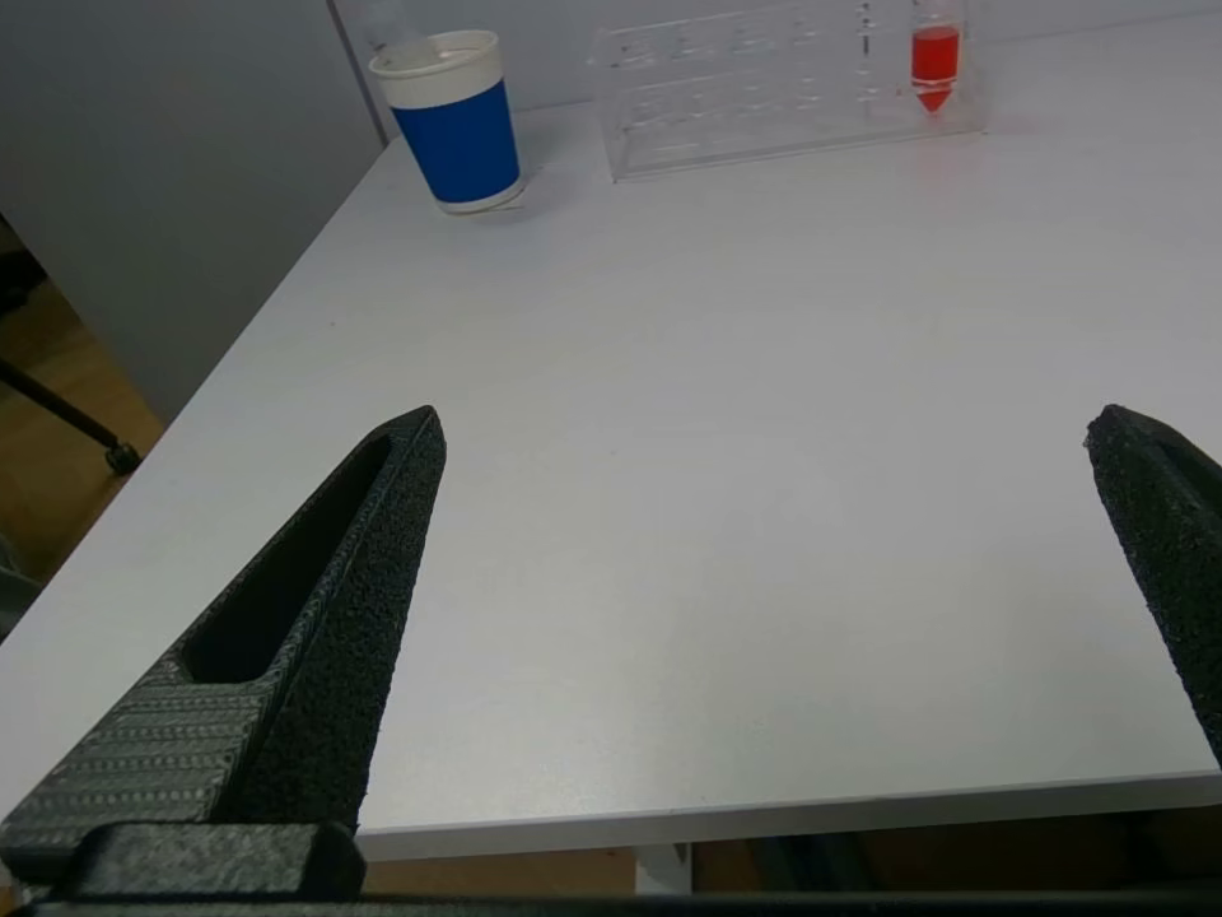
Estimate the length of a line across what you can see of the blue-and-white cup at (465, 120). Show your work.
Actual size: about 6.5 cm
Edges: (407, 141), (508, 105)
Apparent size = sqrt((508 - 407)^2 + (141 - 105)^2) = 107 px
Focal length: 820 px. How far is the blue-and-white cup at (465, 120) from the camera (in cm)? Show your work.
Distance = focal length * actual size / apparent size = 820 * 6.5 / 107 = 49.8 cm
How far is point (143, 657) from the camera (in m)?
0.285
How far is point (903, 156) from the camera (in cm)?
50.6
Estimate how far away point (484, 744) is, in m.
0.240
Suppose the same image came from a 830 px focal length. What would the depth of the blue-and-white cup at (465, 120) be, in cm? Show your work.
Distance = focal length * actual size / apparent size = 830 * 6.5 / 107 = 50.4 cm
